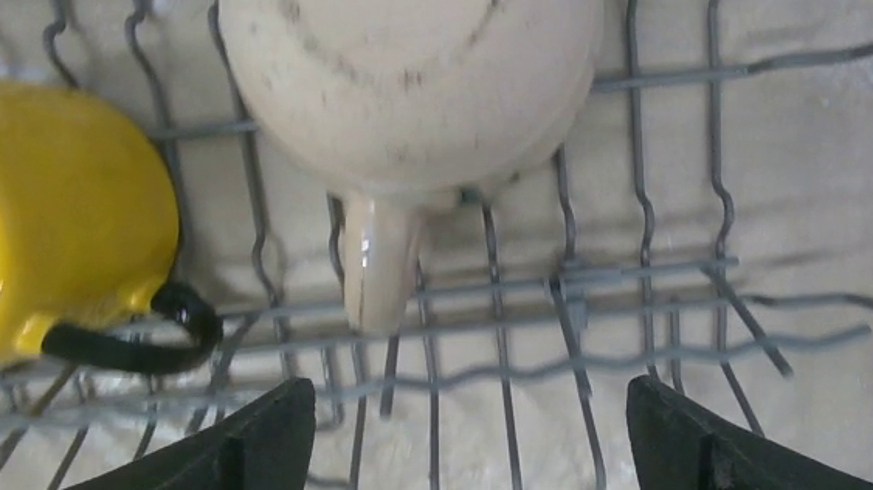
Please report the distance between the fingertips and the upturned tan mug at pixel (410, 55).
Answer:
around 3.1 in
